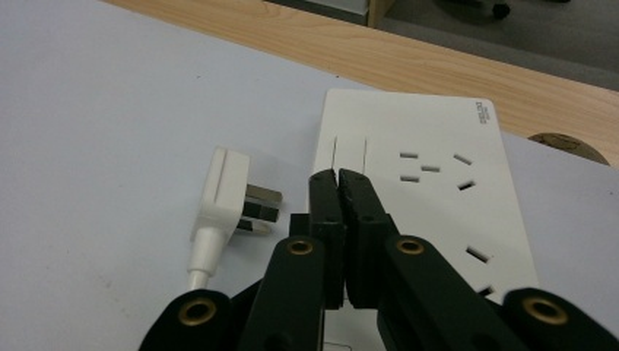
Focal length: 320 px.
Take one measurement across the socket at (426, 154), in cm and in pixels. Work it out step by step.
True size ≈ 10.5 cm
Edges: (337, 89), (523, 226)
Size in pixels = √((523 − 337)² + (226 − 89)²) = 231 px
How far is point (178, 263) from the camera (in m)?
0.14
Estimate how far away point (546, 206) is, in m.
0.15
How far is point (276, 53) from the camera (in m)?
0.27
